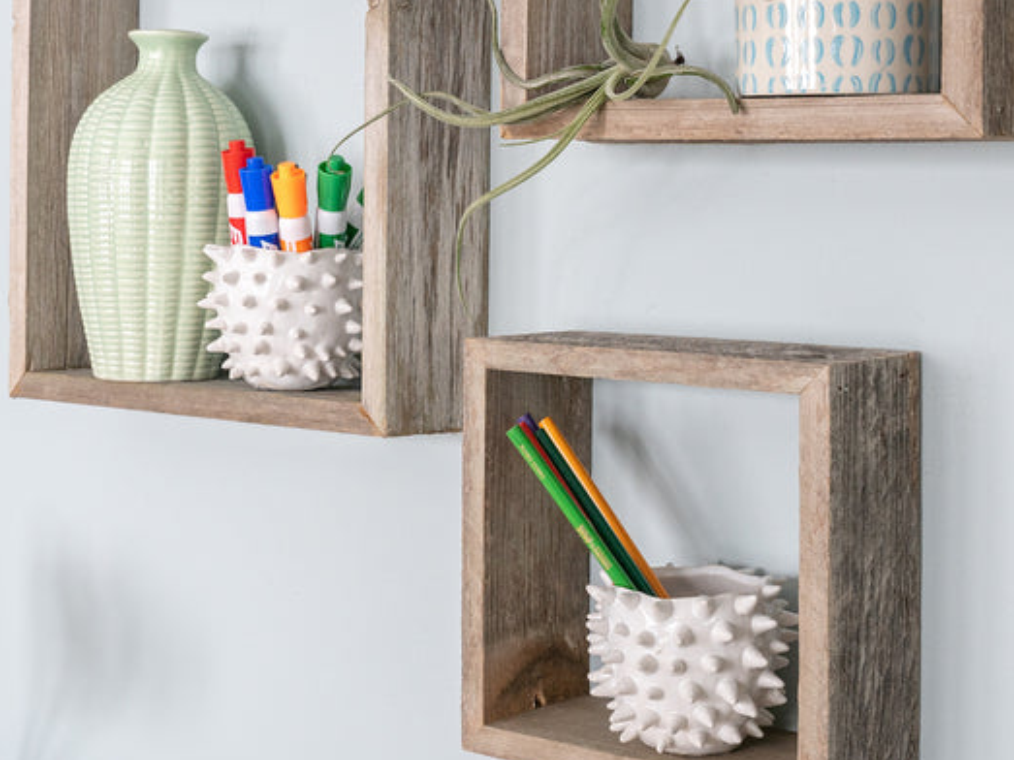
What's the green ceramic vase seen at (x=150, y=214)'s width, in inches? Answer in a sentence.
A grasp on the green ceramic vase seen at (x=150, y=214) requires a jaw opening of about 3.6 inches.
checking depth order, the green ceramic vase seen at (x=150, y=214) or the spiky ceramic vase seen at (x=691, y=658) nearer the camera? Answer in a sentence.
Of the green ceramic vase seen at (x=150, y=214) and the spiky ceramic vase seen at (x=691, y=658), the one in front from the camera's view is the spiky ceramic vase.
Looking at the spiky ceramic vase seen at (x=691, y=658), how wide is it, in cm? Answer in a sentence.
A grasp on the spiky ceramic vase seen at (x=691, y=658) requires a jaw opening of about 10.5 centimetres.
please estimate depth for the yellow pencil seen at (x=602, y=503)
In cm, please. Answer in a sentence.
The yellow pencil seen at (x=602, y=503) sits 141.7 centimetres from the camera.
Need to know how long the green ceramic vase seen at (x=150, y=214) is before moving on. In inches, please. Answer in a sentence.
The span of the green ceramic vase seen at (x=150, y=214) along its longest direction is 8.2 inches.
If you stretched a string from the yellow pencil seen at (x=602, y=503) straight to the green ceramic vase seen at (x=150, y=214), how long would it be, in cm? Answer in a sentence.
The yellow pencil seen at (x=602, y=503) and the green ceramic vase seen at (x=150, y=214) are 35.5 centimetres apart.
